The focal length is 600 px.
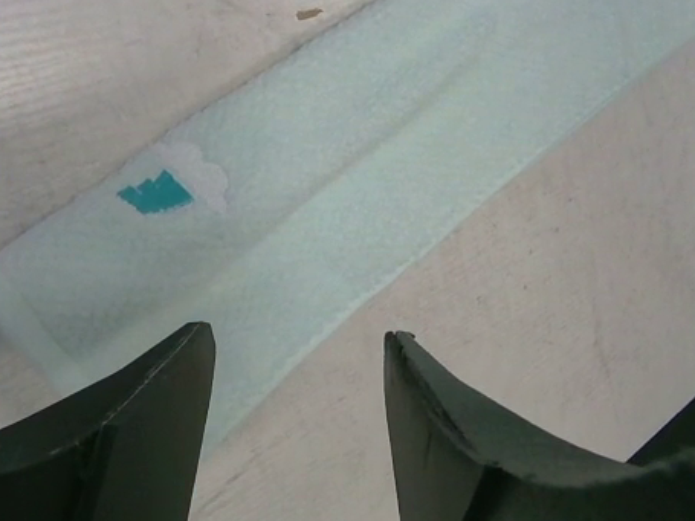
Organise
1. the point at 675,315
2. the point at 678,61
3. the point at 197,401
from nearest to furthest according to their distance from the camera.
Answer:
the point at 197,401 → the point at 678,61 → the point at 675,315

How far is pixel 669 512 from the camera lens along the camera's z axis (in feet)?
0.122

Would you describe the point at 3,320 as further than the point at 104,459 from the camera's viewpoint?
Yes

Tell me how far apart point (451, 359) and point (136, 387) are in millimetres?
244

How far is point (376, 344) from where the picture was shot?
29.3cm

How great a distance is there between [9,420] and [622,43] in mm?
375

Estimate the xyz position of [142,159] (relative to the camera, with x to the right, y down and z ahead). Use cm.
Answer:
(-7.6, -3.7, 21.9)

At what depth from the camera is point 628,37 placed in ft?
1.206

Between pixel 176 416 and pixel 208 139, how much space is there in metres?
0.143

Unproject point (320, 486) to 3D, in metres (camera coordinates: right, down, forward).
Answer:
(-0.013, 0.109, 0.286)

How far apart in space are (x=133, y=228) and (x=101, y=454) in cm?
15.8

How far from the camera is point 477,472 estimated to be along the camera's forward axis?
67 mm

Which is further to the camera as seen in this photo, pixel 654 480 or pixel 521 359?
pixel 521 359

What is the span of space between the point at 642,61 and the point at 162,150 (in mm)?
306

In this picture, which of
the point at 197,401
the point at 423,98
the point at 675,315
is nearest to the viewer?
the point at 197,401

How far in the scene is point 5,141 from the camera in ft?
0.635

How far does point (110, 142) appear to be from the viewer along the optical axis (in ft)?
0.698

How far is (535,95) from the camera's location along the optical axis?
12.99 inches

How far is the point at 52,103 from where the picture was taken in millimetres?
200

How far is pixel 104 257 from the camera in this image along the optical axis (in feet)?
0.709

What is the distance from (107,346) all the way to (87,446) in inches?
6.20

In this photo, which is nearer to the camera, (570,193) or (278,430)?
(278,430)

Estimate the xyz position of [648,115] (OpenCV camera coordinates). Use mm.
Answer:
(191, -92, 391)
